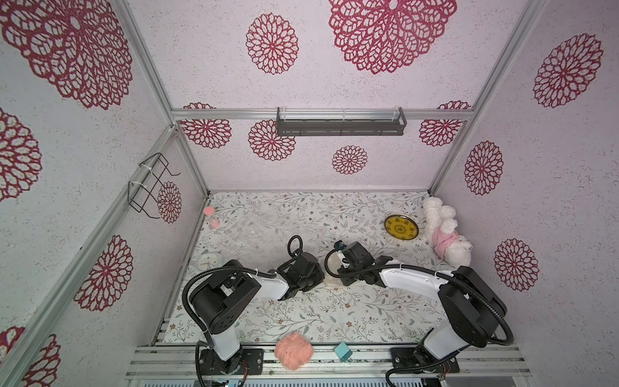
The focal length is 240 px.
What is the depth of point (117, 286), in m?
0.710
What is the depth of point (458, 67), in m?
0.835
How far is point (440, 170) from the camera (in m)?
1.168
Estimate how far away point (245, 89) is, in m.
0.884
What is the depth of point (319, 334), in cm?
80.8
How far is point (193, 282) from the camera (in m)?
0.464
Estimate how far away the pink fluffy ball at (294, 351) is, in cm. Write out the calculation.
Physical span ≈ 11.7 cm
Endpoints: (275, 351), (313, 351)
Span in the image = 313 − 275 = 38 px
Depth = focal length × physical span / span in the image = 240 × 11.7 / 38 = 73.9 cm
